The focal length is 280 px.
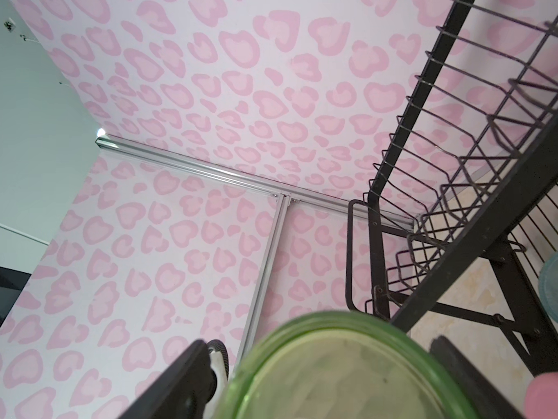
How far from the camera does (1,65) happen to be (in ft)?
5.467

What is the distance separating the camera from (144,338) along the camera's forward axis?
72.4cm

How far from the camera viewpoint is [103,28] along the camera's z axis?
540 millimetres

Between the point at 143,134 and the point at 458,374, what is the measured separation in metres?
0.892

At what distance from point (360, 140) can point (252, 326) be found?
0.491 meters

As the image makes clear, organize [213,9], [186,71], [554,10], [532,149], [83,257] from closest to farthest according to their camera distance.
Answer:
[532,149], [554,10], [213,9], [186,71], [83,257]

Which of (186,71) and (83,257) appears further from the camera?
(83,257)

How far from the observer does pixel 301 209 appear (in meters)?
0.842

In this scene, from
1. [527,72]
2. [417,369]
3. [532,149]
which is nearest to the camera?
[417,369]

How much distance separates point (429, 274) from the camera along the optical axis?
18.0 cm

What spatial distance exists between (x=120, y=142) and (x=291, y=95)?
578 mm

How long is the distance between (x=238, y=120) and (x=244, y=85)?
0.106m

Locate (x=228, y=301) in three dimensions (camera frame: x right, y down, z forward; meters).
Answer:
(-0.126, 0.224, 0.753)

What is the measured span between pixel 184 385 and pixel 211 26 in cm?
51.0

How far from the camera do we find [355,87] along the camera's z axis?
1.540 ft

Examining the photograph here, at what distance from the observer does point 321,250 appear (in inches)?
31.67

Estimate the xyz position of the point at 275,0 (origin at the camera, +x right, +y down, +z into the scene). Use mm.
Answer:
(-3, -282, 391)

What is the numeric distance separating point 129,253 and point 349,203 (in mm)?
650

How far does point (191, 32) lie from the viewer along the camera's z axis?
48.8 centimetres

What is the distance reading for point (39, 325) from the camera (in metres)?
0.730

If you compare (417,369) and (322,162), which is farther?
(322,162)

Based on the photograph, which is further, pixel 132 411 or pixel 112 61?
pixel 112 61

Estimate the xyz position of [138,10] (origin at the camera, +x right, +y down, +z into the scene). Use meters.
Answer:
(-0.231, -0.313, 0.484)
